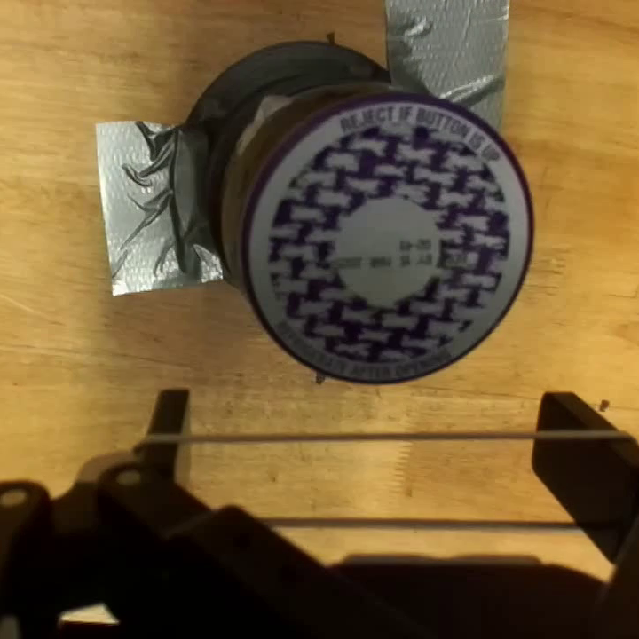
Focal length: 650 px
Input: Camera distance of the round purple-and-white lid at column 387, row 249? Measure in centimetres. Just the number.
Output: 14.2
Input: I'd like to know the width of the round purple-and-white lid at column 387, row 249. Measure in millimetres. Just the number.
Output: 64
